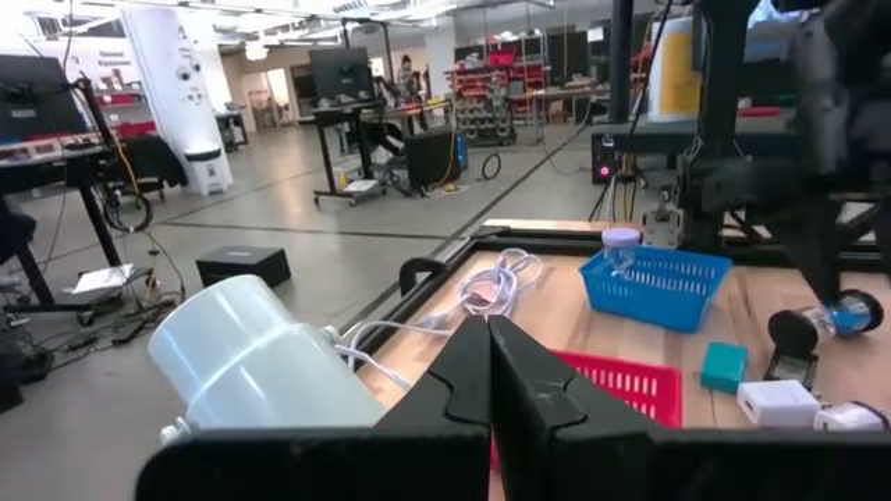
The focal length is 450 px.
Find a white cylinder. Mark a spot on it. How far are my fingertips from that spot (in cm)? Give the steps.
Where the fingertips would meet: pixel (491, 333), depth ≈ 11.0 cm
White cylinder: pixel (675, 82), depth ≈ 96.5 cm
Forward = object depth − fingertip depth = 96.5 − 11.0 = 85.5 cm
Right of the fingertips ≈ 47.8 cm
Down from the fingertips ≈ -39.1 cm
Straight-line distance = √(forward² + right² + down²) = √(85.5² + 47.8² + (-39.1)²) = 105.5 cm
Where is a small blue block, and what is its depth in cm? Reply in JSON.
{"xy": [721, 376], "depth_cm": 41.8}
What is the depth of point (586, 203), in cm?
356.4
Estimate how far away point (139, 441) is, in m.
1.64
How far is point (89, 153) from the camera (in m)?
2.64
